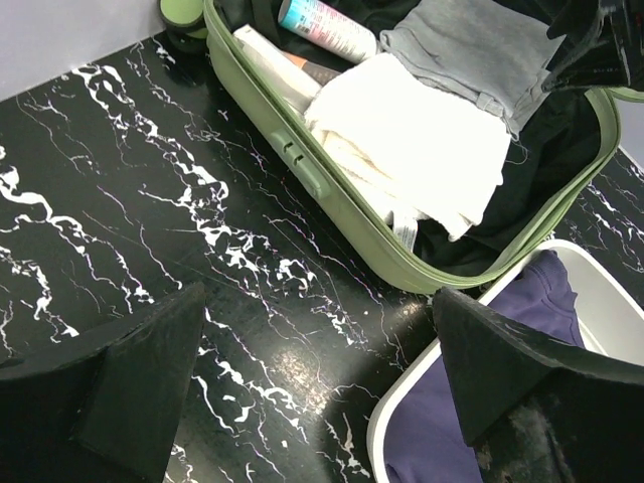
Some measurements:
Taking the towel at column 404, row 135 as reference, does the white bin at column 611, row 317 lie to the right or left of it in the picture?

Right

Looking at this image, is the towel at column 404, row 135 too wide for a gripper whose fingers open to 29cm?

Nope

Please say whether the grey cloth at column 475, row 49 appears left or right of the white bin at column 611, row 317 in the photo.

Left

